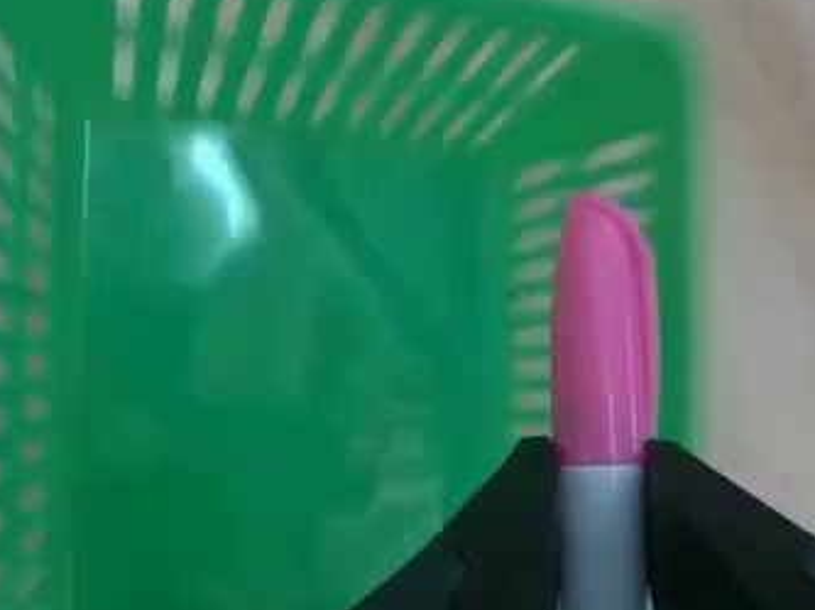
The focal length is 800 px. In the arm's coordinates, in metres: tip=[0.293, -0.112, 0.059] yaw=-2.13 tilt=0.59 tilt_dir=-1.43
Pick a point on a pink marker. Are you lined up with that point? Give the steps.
Pink marker: pixel (605, 278)
Going straight down, the gripper lands at: (417, 415)
Error right in the image: about -0.003 m
Error up in the image: about 0.025 m
Image right, in the arm's axes = (cos(yaw), sin(yaw)) = (cos(-2.13), sin(-2.13)) = (-0.531, -0.848)
Image up, in the arm's axes = (-sin(yaw), cos(yaw)) = (0.848, -0.531)
Move = error right * image right + error up * image up = -0.003 * (-0.531, -0.848) + 0.025 * (0.848, -0.531) = (0.023, -0.011) m
New position = tip + move = (0.293, -0.112) + (0.023, -0.011) = (0.316, -0.123) m
Length of the move = sqrt(0.023^2 + (-0.011)^2) = 0.025 m
Lined up (within 0.02 m)? 0.025 >= 0.02, so no
